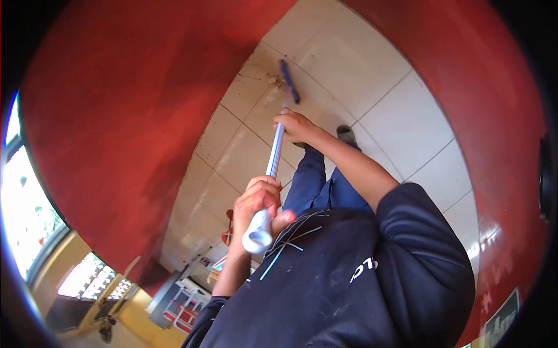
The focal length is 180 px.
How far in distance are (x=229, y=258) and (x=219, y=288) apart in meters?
0.101

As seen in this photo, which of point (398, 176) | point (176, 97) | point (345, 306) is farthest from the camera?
point (398, 176)

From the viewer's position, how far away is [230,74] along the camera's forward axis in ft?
3.675

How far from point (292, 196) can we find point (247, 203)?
0.477 metres

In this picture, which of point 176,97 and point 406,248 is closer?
point 406,248

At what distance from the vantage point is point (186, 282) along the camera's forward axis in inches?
86.66

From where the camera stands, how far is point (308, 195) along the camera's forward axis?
0.685 meters

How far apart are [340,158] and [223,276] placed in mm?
360

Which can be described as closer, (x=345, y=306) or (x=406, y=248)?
(x=345, y=306)

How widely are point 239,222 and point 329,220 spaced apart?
6.66 inches

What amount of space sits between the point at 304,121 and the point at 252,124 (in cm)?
95.2

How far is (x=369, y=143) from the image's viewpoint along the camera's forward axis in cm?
106.2

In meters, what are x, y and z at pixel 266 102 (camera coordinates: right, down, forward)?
(-0.095, -0.550, 1.208)

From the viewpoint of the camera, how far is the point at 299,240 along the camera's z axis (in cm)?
30.0

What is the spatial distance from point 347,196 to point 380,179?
0.161m

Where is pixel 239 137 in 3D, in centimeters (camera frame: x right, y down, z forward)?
(-96.6, -100.3, 417.2)

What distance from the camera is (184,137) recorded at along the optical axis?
1.278 metres

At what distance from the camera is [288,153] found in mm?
1291

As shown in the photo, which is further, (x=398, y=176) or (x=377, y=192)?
(x=398, y=176)

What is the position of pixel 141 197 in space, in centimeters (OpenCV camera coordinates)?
(-110.5, 15.0, 111.8)

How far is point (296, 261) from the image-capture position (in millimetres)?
254

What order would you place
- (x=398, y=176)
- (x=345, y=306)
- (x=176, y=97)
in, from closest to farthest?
(x=345, y=306), (x=176, y=97), (x=398, y=176)

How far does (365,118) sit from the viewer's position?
1.038m
